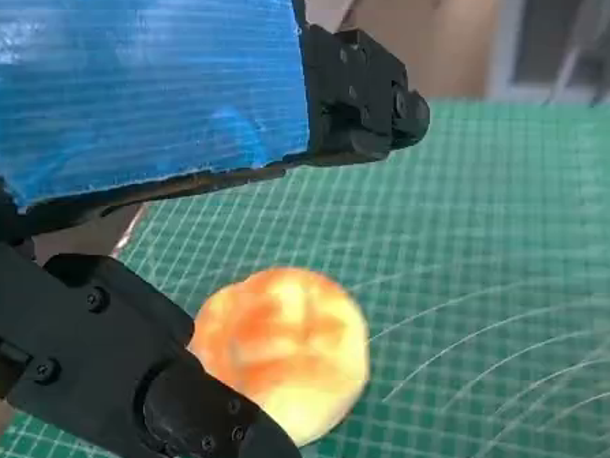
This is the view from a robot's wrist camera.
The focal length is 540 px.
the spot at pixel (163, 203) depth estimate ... 346 mm
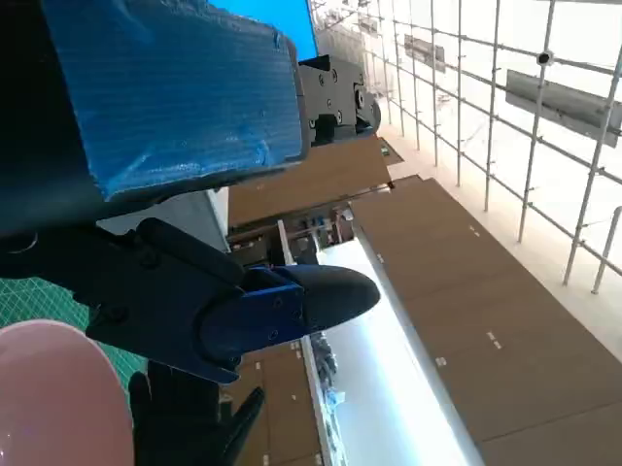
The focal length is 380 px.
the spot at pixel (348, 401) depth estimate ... 2359 mm
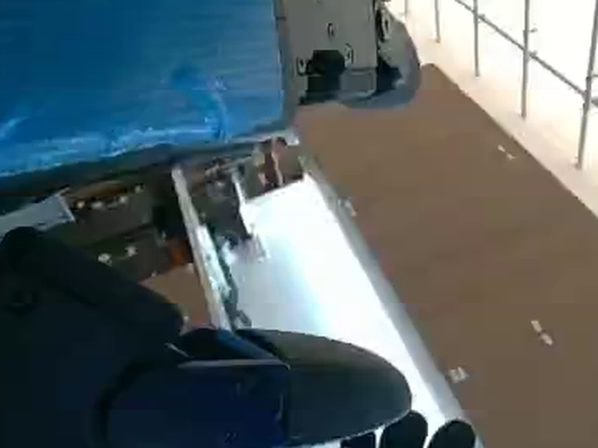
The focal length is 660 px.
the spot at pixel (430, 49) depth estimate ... 4562 mm
